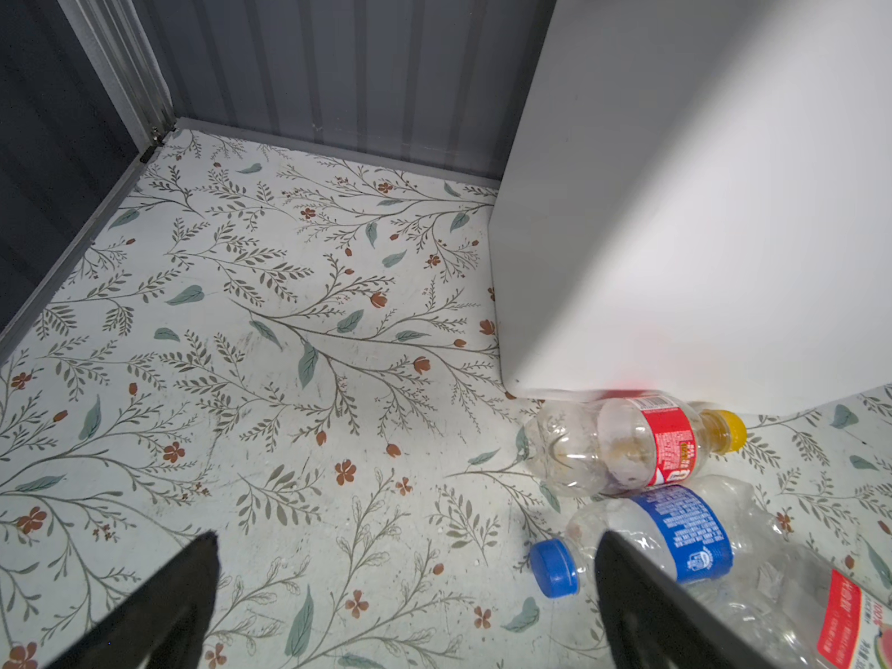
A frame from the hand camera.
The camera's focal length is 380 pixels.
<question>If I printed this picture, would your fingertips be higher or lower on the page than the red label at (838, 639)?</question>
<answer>higher</answer>
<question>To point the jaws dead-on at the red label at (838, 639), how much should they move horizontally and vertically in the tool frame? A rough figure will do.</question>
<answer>right 0.26 meters and down 0.16 meters</answer>
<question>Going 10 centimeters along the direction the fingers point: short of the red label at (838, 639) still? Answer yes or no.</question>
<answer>no</answer>
